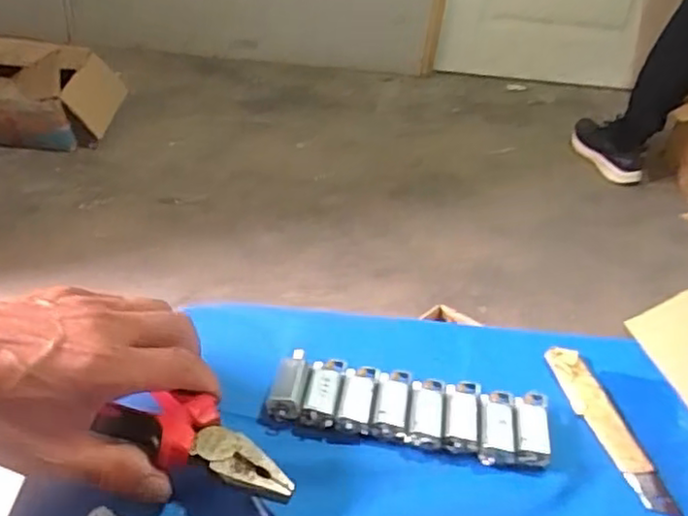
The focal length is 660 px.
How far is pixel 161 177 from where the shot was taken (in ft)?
5.414

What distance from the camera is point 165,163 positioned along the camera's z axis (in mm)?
1682

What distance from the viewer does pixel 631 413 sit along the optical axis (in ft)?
1.386

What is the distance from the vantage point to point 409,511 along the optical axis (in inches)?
13.46

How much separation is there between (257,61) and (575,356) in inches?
75.47

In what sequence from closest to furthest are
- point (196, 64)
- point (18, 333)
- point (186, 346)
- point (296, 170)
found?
point (18, 333), point (186, 346), point (296, 170), point (196, 64)

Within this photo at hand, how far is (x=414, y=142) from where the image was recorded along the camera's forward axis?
6.186ft

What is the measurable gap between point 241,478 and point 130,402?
70mm

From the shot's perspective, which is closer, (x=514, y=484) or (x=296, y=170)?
(x=514, y=484)

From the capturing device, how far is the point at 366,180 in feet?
5.633

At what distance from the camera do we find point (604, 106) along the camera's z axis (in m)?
2.086

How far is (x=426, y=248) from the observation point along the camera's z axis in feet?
5.121

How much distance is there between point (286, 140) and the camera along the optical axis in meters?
1.847

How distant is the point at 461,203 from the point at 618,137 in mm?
496

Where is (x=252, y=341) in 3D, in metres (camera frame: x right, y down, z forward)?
(-0.059, 0.054, 0.425)

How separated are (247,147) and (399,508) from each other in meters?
1.524

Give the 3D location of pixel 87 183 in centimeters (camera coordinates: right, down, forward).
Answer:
(-64.4, -18.7, 164.7)

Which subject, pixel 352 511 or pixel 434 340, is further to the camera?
pixel 434 340

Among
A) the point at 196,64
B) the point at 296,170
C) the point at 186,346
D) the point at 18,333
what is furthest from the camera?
the point at 196,64

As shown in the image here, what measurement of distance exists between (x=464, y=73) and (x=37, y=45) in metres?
1.319

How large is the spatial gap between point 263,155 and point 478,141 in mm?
614

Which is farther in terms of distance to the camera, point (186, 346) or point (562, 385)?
point (562, 385)

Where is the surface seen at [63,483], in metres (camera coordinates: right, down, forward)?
(-0.139, 0.112, 0.326)
